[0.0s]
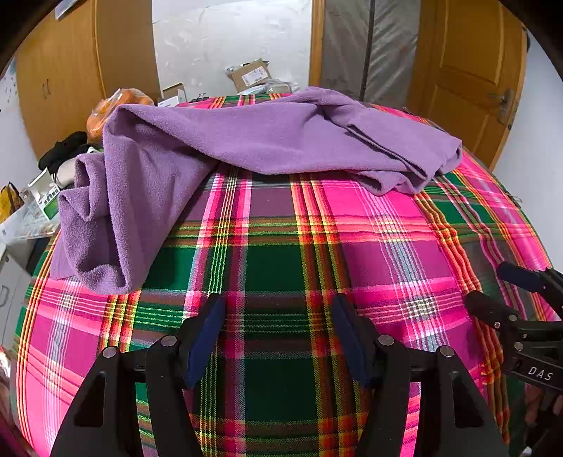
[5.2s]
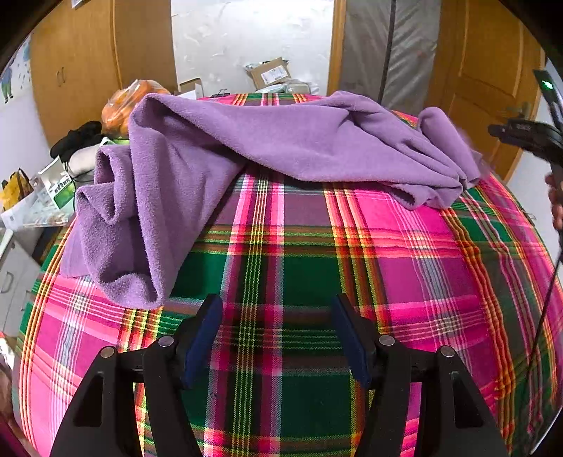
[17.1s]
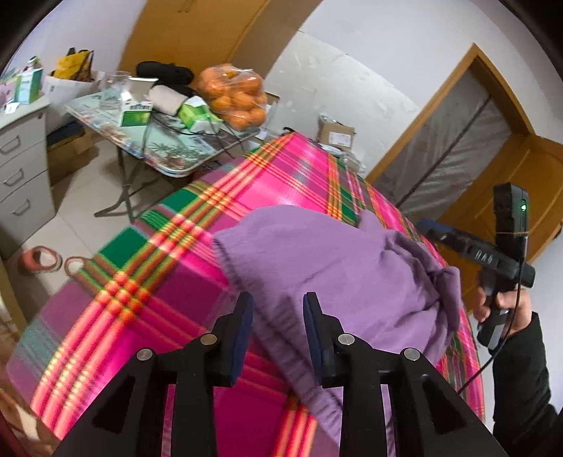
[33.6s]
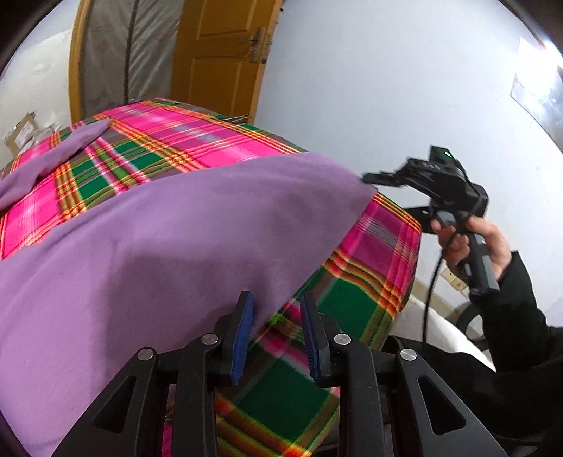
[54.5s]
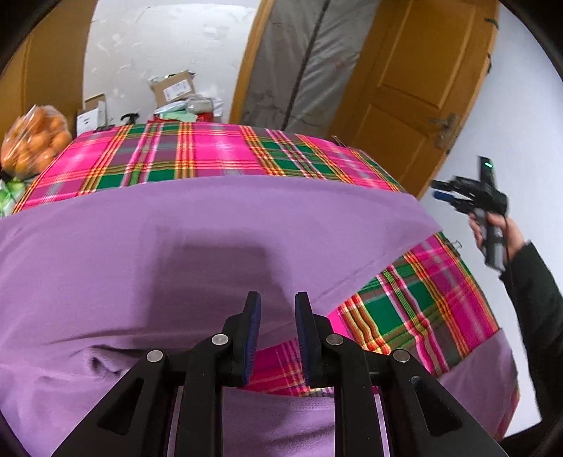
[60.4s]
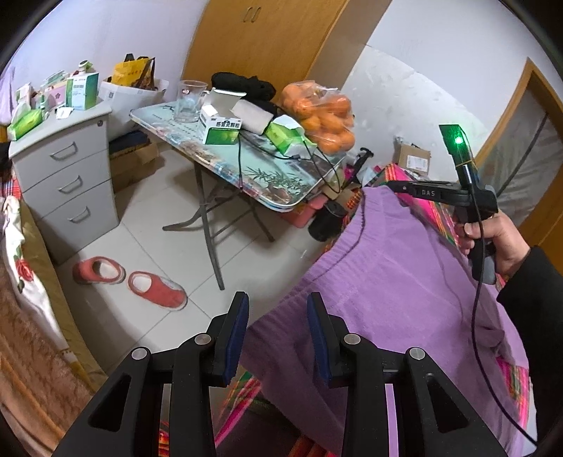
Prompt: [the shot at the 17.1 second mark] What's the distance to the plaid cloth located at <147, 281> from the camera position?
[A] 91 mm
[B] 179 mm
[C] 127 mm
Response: C

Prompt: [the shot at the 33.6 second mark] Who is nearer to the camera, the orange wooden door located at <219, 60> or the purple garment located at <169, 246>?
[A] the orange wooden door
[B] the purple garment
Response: B

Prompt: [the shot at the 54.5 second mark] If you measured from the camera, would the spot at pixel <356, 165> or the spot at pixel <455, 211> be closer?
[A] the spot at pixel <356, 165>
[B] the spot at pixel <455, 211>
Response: A

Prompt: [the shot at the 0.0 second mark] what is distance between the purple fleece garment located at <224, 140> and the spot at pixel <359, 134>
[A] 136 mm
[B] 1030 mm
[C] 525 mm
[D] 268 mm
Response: A

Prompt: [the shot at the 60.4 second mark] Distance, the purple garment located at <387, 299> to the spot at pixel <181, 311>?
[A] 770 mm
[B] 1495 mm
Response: A

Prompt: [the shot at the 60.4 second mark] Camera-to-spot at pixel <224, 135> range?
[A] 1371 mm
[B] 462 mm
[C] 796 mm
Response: B

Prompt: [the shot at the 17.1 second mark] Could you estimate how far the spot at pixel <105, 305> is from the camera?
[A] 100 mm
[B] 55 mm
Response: A

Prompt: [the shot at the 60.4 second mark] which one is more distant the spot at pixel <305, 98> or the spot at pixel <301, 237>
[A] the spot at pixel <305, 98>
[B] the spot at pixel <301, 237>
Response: B

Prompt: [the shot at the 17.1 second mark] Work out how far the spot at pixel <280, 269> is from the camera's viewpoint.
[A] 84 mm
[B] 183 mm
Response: B

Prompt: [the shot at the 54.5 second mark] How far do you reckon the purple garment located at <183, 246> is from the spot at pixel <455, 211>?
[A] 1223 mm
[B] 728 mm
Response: A

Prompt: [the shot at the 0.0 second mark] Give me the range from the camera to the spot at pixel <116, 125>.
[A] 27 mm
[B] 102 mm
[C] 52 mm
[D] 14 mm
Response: B

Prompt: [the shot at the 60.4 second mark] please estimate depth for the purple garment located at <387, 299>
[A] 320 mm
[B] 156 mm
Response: B

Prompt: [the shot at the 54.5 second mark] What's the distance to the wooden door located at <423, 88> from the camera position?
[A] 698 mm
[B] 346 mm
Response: A

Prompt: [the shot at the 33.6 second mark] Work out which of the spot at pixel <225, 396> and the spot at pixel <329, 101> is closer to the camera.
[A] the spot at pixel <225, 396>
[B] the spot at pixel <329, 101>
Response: A

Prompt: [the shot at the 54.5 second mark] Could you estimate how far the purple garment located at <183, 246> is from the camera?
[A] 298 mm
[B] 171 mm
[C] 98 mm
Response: B

